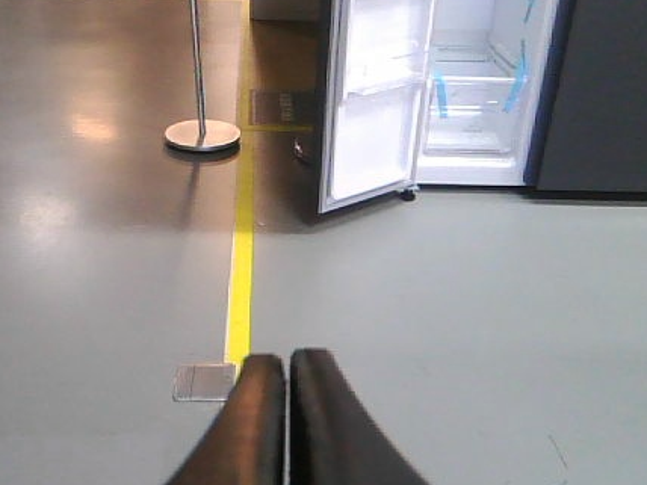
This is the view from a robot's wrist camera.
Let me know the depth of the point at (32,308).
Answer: 168 centimetres, roughly.
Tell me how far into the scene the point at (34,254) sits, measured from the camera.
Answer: Roughly 190 centimetres.
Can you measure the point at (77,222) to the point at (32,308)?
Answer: I get 43 centimetres.
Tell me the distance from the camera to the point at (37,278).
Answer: 179 centimetres or so.
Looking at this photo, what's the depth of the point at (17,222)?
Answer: The depth is 204 centimetres.
